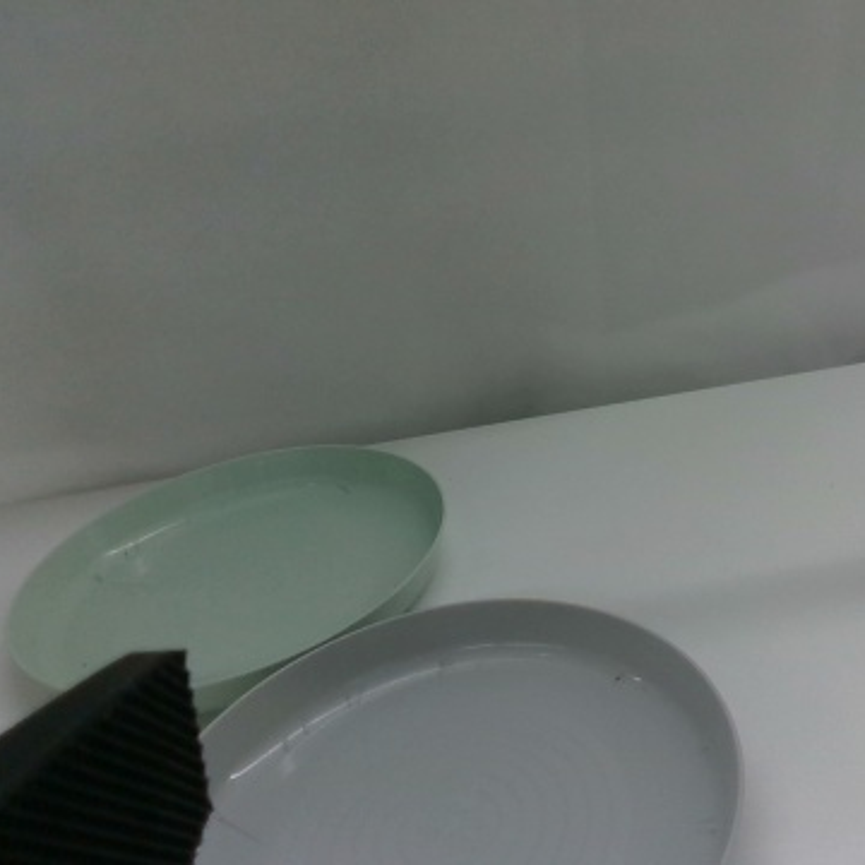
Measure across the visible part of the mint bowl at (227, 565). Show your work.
Actual size ≈ 18.8 cm
Edge pixels: (41, 684), (418, 468)
Size in pixels = √((418 - 41)² + (684 - 468)²) = 434 px
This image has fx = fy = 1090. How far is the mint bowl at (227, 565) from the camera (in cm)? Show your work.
Distance from the camera = focal length × actual size / size in pixels = 1090 × 18.8 / 434 = 47.2 cm
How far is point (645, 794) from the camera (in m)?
0.34
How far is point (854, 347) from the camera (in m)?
0.65
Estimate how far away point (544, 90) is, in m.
0.55
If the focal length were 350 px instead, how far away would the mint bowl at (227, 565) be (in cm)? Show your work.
Distance from the camera = focal length × actual size / size in pixels = 350 × 18.8 / 434 = 15.2 cm
